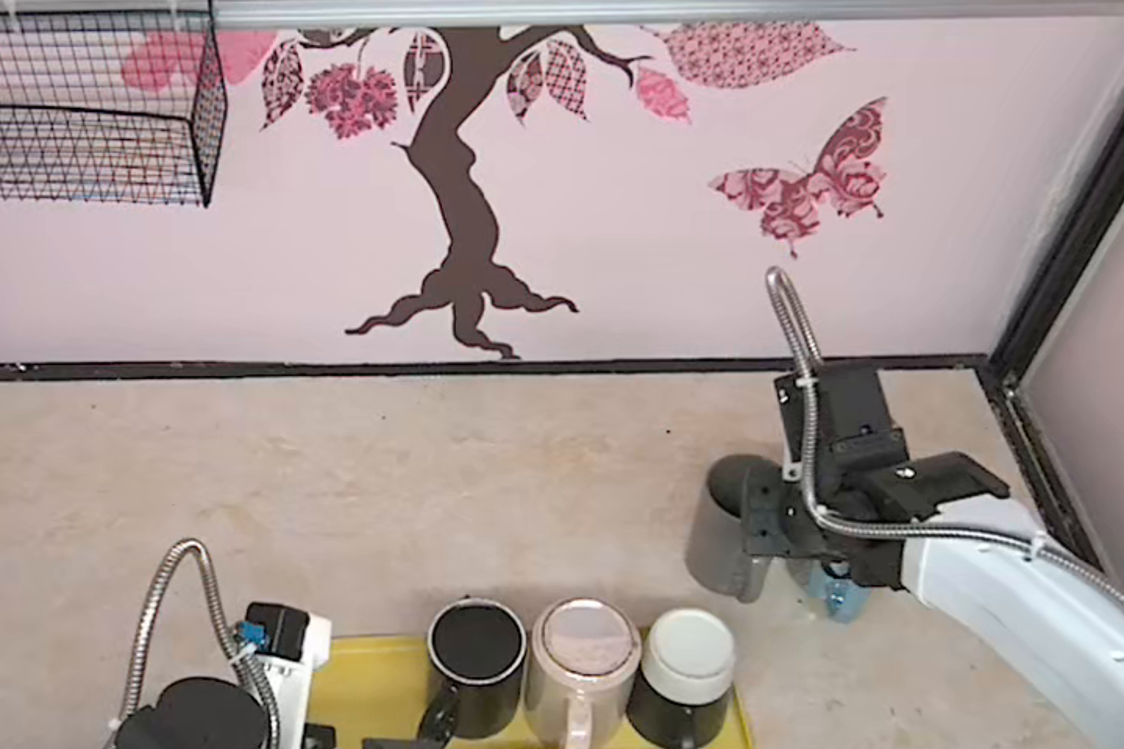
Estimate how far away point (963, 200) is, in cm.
115.9
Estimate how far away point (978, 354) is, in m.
1.263
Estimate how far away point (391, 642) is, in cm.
102.1
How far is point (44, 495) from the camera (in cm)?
113.1
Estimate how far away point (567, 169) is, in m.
1.107
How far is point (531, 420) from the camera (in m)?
1.190
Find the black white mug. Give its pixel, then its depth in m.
(679, 701), 0.901 m
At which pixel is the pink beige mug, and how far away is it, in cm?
(586, 660), 85.4 cm
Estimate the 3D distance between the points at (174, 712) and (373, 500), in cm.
58.0
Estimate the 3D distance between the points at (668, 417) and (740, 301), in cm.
15.4
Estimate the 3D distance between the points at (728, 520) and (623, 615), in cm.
14.6
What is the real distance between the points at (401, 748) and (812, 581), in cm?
52.3
